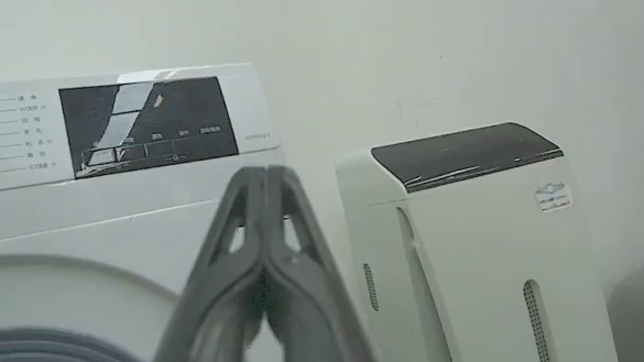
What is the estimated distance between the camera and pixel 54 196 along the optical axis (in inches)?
16.91

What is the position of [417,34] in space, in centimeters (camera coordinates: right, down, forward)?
(22.8, -35.9, 132.4)

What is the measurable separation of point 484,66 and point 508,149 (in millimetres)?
529

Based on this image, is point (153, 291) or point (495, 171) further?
point (495, 171)

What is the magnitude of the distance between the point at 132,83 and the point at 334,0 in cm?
82.7

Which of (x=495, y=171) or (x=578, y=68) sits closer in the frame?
(x=495, y=171)

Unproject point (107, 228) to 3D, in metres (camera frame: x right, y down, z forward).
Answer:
(-0.183, 0.040, 0.445)

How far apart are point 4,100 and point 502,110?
1233 mm

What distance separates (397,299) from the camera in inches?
34.90

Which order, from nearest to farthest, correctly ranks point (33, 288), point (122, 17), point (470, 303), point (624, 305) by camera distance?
1. point (33, 288)
2. point (470, 303)
3. point (122, 17)
4. point (624, 305)

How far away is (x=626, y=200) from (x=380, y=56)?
34.78 inches

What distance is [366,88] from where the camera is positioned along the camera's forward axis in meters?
1.237

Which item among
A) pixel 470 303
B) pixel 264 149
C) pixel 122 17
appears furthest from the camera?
pixel 122 17

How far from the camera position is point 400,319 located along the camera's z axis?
2.927ft

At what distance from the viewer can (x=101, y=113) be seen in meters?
0.466

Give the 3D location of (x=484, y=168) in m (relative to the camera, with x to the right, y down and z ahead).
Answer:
(0.256, -0.020, 0.892)

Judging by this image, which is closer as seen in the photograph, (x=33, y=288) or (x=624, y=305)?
(x=33, y=288)

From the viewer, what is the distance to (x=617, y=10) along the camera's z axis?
169.8 centimetres

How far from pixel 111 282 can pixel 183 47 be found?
0.695 meters

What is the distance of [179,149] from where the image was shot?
489 mm

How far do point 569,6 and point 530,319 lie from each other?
1085 millimetres

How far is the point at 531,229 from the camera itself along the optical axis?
91.2 cm

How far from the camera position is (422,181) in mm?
839
